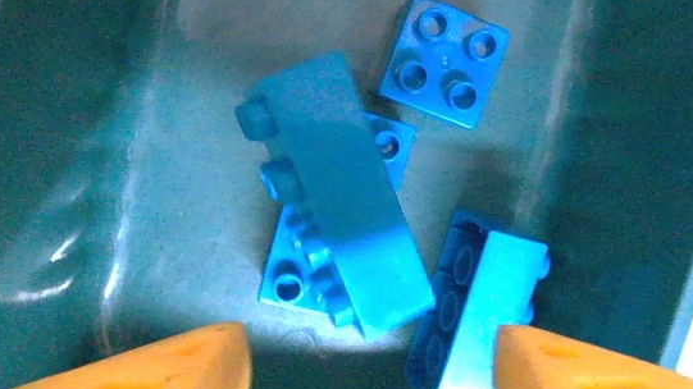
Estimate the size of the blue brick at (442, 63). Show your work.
Real span ≈ 3.2 cm
Endpoints: (424, 112), (463, 11)
Apparent span = √((463 - 424)² + (112 - 11)²) = 108 px
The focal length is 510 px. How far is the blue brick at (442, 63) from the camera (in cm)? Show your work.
Distance = focal length · real span / apparent span = 510 · 3.2 / 108 = 15.1 cm
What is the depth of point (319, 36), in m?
0.165
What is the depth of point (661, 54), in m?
0.148
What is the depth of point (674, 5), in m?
0.148
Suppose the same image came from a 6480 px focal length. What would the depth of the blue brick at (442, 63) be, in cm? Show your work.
Distance = focal length · real span / apparent span = 6480 · 3.2 / 108 = 192.0 cm
